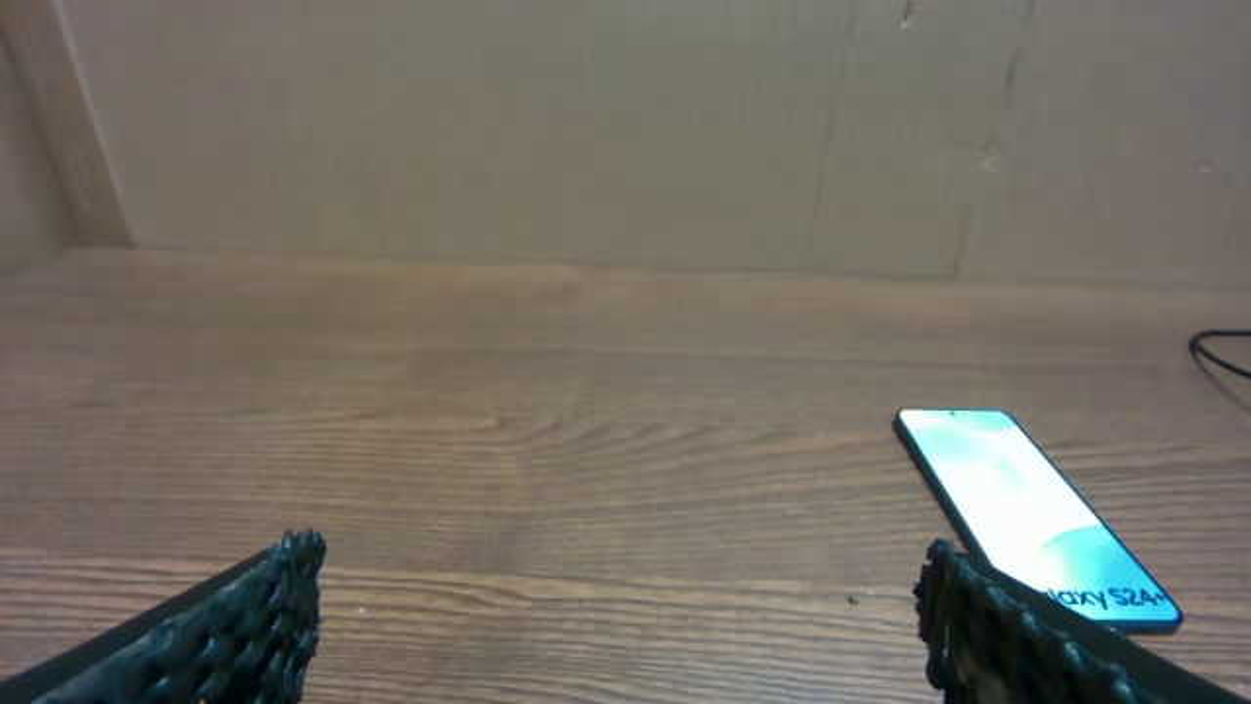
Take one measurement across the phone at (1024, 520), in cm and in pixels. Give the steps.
Real size ~ 15.5 cm
Endpoints: (926, 408), (1118, 628)
Apparent size = sqrt((1118 - 926)**2 + (628 - 408)**2) = 292 px
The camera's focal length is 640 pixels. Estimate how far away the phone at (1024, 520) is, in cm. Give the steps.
Distance = focal length * real size / apparent size = 640 * 15.5 / 292 = 34.0 cm
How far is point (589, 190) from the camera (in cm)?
58.9
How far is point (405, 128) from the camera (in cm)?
56.5
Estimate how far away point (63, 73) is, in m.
0.548
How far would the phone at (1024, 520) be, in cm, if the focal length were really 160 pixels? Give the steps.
Distance = focal length * real size / apparent size = 160 * 15.5 / 292 = 8.5 cm
